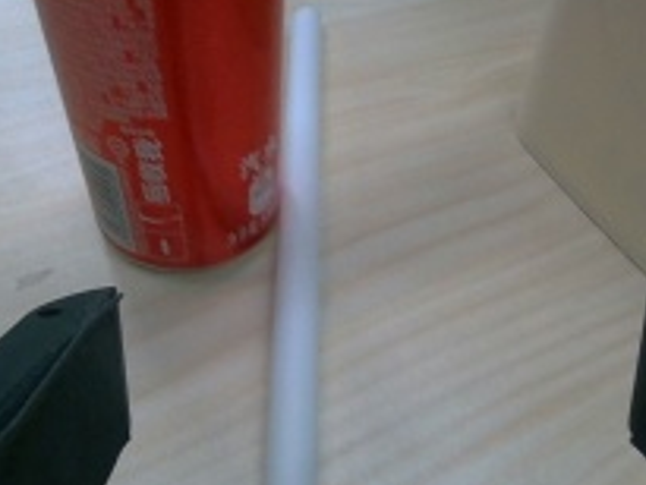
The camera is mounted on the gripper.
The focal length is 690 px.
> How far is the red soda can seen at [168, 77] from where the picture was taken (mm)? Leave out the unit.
148
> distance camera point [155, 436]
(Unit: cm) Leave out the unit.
17.0
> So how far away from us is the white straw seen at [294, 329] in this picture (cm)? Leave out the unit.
18.5
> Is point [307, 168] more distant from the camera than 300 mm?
no
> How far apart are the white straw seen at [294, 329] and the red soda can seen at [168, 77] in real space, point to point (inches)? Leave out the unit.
2.9
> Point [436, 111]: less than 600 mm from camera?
yes
